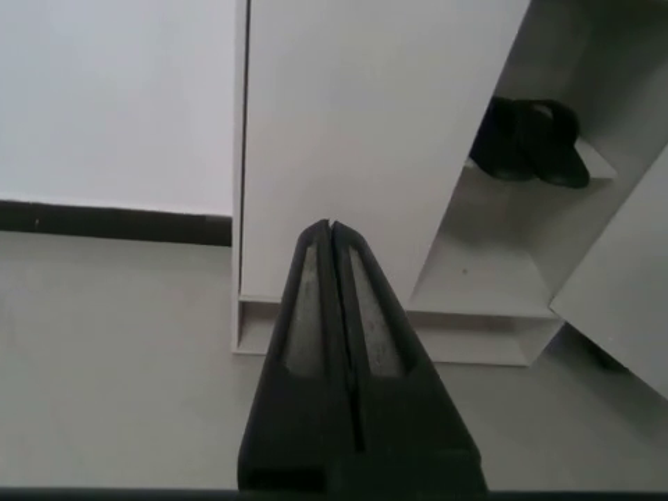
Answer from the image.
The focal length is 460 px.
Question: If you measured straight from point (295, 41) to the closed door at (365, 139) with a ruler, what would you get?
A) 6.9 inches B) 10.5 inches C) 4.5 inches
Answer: C

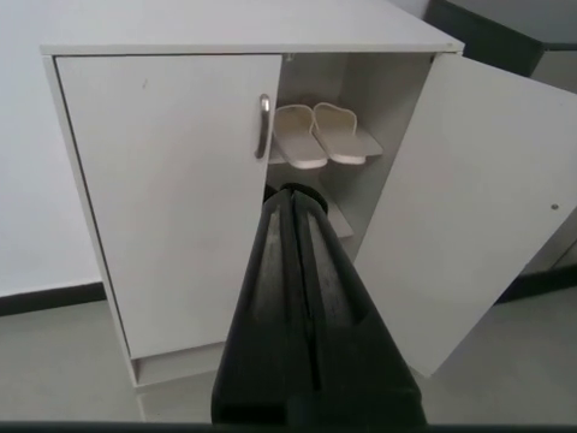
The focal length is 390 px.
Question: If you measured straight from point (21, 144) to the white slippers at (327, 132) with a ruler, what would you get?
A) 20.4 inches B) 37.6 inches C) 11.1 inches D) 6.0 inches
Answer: A

